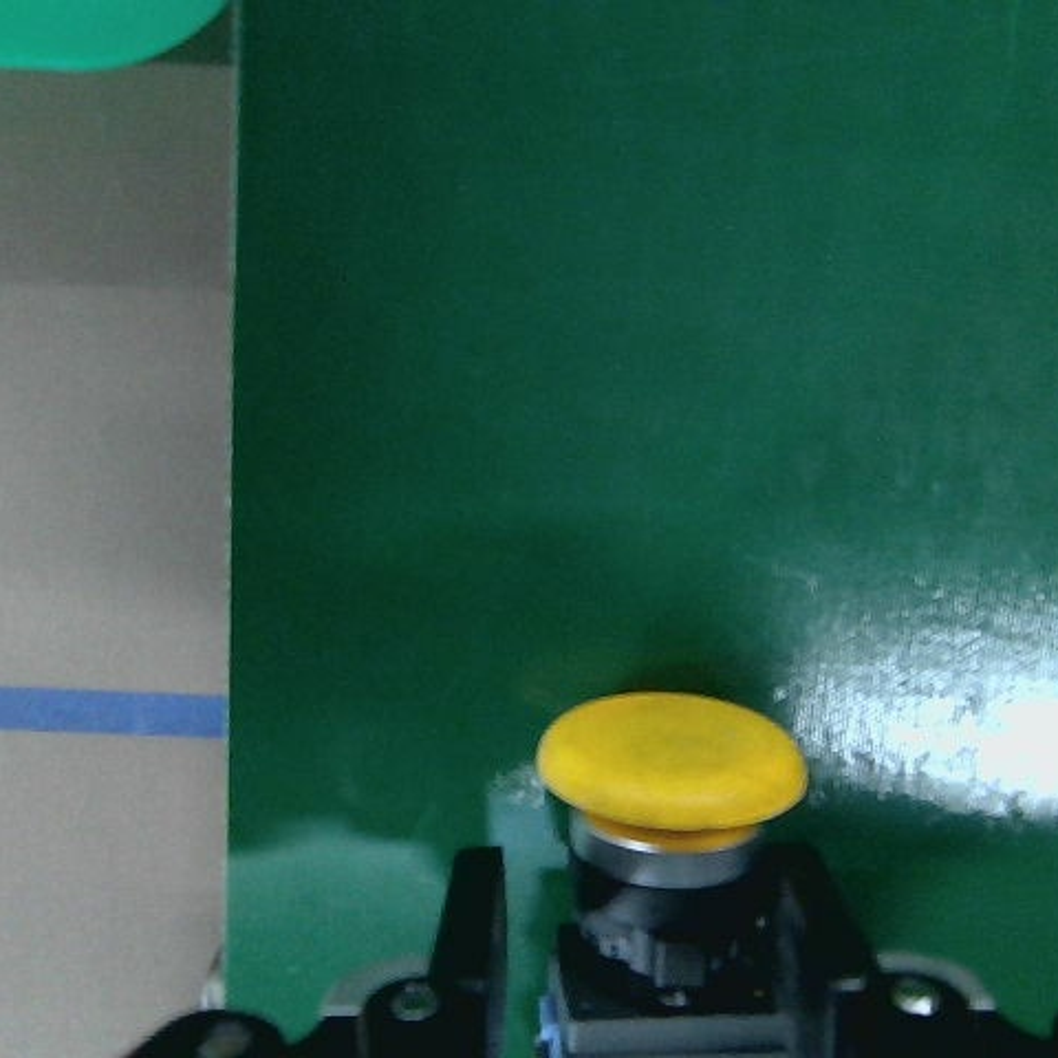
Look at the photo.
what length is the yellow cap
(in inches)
1.5 inches
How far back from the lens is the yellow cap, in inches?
5.7 inches
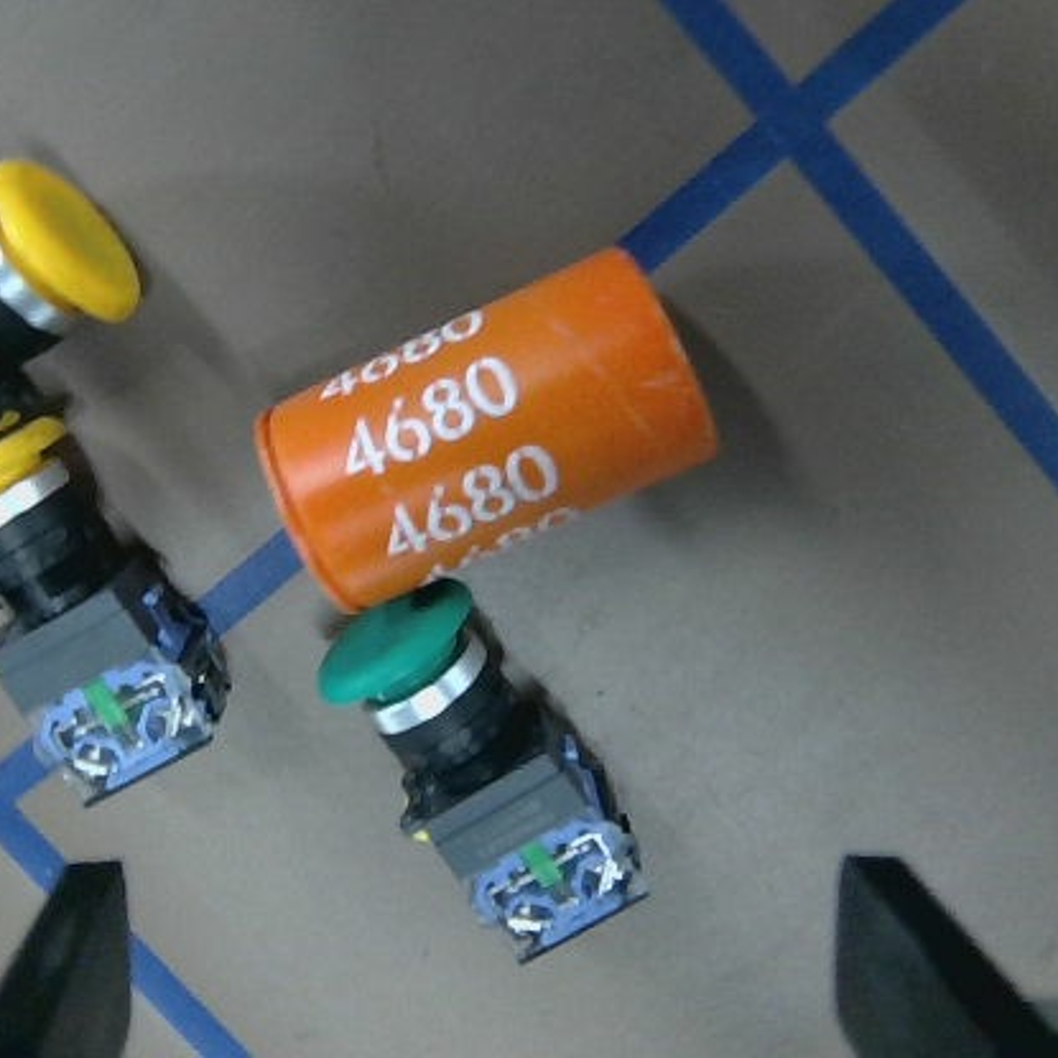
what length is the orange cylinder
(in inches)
3.1 inches
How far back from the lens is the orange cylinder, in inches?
8.4 inches
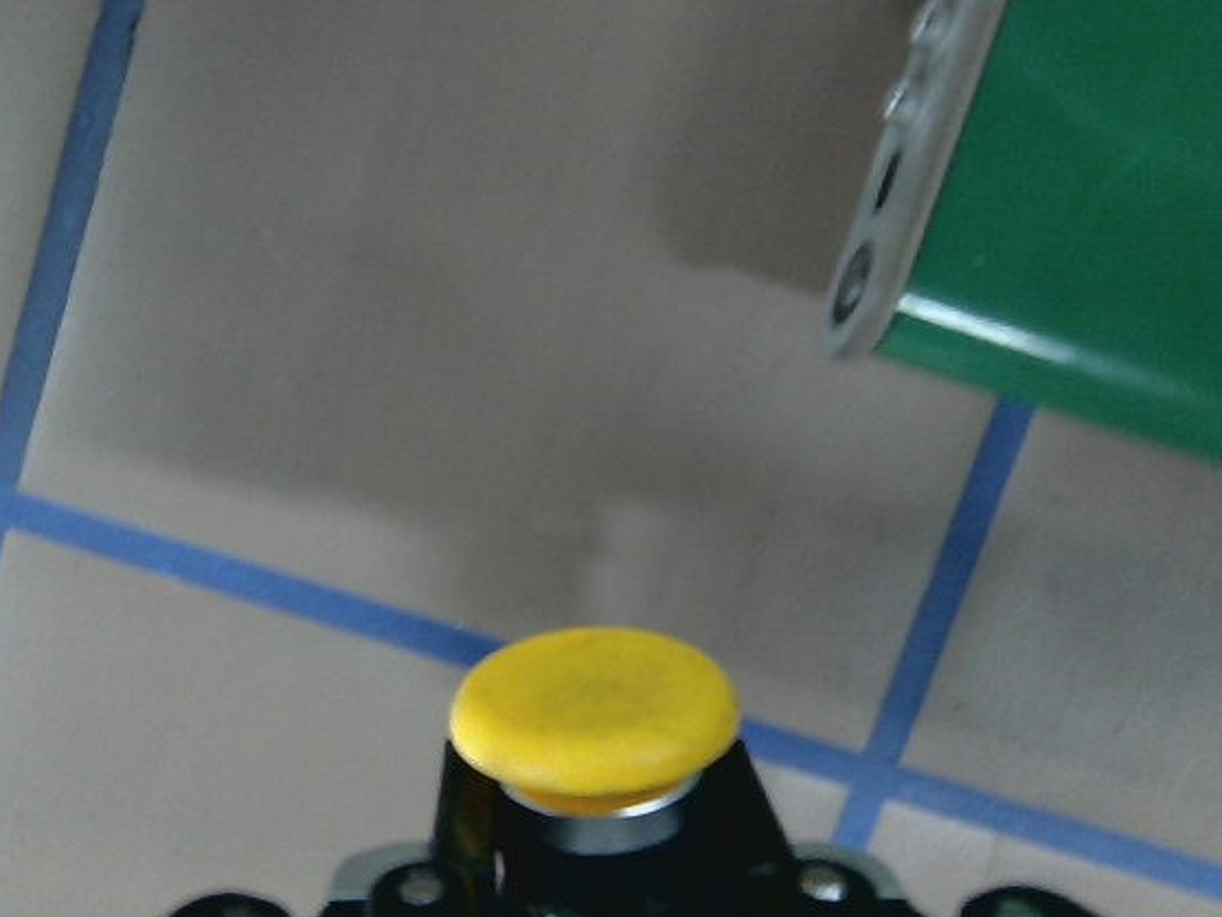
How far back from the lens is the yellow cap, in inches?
5.7 inches
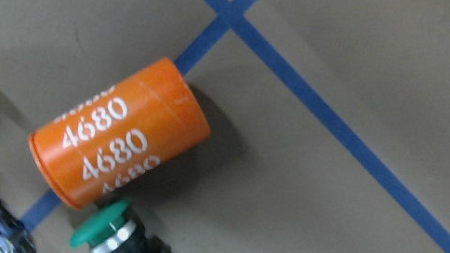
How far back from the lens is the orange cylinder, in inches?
7.9 inches
